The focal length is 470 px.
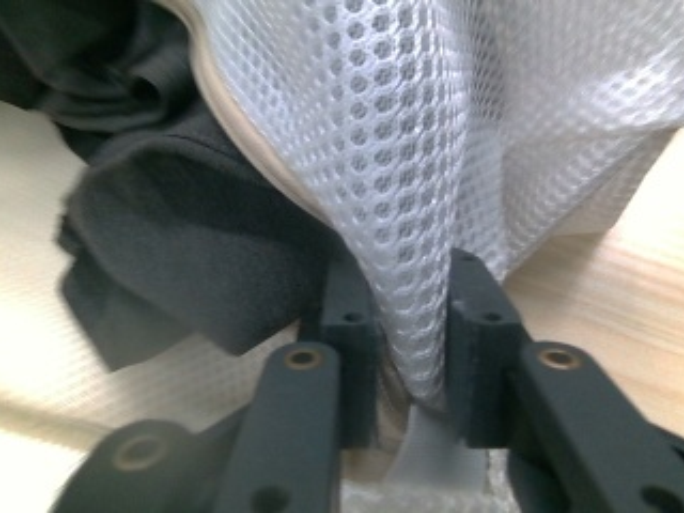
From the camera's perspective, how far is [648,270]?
0.620ft

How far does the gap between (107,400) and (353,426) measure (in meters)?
0.13

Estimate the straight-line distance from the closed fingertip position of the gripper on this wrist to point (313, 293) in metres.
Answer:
0.02

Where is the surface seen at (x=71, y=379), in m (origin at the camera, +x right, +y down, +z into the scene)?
(-0.102, 0.047, 0.179)

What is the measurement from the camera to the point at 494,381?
75 millimetres

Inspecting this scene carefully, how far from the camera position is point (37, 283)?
203 mm

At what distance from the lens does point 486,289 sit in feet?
0.28

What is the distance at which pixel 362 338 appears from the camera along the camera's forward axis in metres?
0.08

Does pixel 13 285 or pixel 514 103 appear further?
pixel 13 285

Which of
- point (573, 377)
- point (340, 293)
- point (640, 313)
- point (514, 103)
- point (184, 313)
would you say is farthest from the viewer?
point (640, 313)

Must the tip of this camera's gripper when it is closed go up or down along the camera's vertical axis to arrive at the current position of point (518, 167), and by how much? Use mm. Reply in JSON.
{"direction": "up", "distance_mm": 34}

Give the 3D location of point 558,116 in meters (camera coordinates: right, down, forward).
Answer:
(0.060, -0.038, 0.125)

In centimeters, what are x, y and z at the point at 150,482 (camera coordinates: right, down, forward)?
(-2.1, 2.5, 5.2)

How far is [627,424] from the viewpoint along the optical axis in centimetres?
5.4

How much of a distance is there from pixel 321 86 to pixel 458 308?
4.4 centimetres

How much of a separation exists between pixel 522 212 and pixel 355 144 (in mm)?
85

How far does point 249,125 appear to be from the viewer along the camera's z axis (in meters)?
0.09

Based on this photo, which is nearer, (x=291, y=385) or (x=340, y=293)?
(x=291, y=385)

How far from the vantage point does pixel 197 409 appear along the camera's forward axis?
16.8 centimetres

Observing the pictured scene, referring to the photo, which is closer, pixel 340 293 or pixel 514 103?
pixel 340 293

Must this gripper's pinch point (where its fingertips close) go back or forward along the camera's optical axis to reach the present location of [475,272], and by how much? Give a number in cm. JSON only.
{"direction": "back", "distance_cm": 2.1}

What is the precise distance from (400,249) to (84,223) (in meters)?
0.07

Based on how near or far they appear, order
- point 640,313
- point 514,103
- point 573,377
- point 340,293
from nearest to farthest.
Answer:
point 573,377 → point 340,293 → point 514,103 → point 640,313

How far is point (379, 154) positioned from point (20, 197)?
0.22m

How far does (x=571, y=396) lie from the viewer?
2.35 inches

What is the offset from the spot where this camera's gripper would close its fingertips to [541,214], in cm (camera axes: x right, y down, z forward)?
(4.8, -1.9, 2.9)
